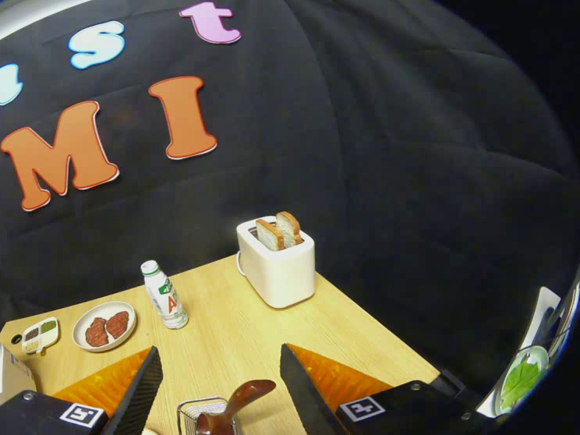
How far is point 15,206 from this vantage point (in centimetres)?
42.4

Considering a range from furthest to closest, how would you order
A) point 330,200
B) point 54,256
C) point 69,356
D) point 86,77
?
point 330,200 > point 54,256 > point 86,77 > point 69,356

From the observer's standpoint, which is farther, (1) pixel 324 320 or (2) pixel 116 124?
(2) pixel 116 124

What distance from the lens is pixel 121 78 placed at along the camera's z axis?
52.5cm

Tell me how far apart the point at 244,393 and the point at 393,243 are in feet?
2.550

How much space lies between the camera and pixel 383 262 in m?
0.883

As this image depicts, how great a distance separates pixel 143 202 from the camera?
0.671 m

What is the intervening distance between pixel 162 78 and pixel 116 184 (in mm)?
415

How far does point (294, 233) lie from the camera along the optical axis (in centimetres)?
50.6

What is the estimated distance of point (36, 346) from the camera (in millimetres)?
321

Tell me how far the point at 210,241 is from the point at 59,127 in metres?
0.676

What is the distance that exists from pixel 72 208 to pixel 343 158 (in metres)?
0.967

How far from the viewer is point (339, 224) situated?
1.050 m

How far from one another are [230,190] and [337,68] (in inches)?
26.28

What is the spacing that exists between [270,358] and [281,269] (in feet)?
0.637

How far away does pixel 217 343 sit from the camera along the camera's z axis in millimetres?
430

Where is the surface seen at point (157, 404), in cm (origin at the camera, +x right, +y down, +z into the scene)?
(-19.6, 36.7, 26.7)

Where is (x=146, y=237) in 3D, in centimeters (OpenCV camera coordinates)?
(-45.5, 6.8, 70.5)

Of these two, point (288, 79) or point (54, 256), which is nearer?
point (54, 256)

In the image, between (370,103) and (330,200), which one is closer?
(370,103)

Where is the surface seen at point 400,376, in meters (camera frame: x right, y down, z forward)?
(0.214, 0.280, 0.311)

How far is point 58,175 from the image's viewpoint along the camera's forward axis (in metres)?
0.497

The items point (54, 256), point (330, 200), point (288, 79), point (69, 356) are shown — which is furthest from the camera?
point (330, 200)
